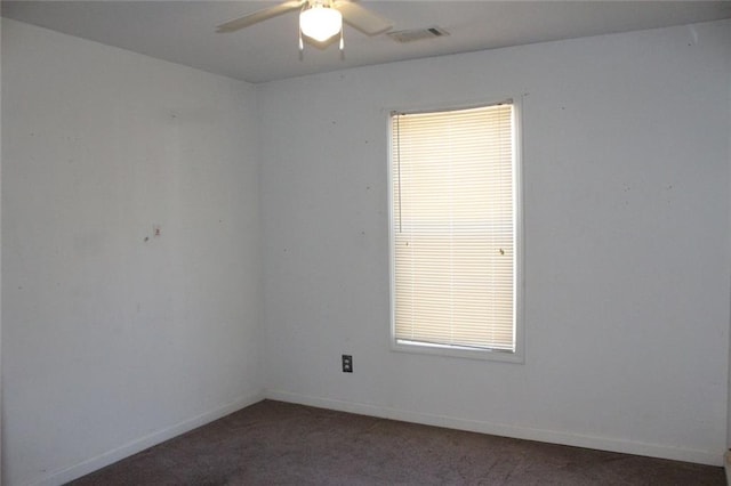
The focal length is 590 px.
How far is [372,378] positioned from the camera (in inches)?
168

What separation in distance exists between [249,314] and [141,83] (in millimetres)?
1866

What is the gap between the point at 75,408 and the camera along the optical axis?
3320 mm

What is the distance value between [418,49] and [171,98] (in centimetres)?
165

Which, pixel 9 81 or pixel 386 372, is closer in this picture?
pixel 9 81

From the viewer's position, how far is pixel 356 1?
111 inches

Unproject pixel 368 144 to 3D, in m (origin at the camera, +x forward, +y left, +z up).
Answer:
(4.20, -0.02, 0.70)

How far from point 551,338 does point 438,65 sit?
1919 millimetres

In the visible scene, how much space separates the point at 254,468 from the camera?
11.2 feet

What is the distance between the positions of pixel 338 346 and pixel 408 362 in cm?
57

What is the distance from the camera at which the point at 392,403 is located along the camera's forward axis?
4.19m

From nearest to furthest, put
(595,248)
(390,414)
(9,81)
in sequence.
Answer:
(9,81) < (595,248) < (390,414)

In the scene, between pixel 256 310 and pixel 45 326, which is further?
pixel 256 310

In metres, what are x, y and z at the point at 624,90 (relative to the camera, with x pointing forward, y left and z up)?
(3.45, -1.51, 0.89)

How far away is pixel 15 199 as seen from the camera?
3.03 meters

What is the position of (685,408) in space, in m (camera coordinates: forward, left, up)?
(3.36, -1.83, -0.95)

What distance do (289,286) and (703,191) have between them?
286 cm

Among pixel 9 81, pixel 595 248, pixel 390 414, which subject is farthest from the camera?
pixel 390 414

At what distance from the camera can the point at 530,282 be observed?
12.2 feet

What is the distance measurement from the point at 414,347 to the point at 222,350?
4.65 ft

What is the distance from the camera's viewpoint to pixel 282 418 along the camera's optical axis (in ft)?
13.9

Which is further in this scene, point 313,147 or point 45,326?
point 313,147

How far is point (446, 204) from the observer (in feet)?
13.0
